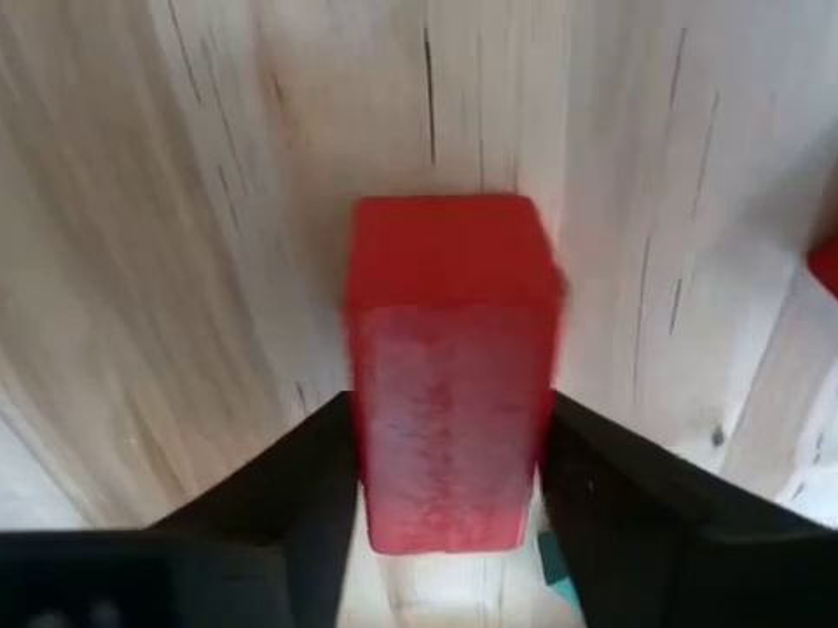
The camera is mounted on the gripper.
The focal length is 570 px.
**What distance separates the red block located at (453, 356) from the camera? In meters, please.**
0.080 meters

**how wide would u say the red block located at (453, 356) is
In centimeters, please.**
2.9 centimeters

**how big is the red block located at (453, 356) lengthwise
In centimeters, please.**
6.5 centimeters

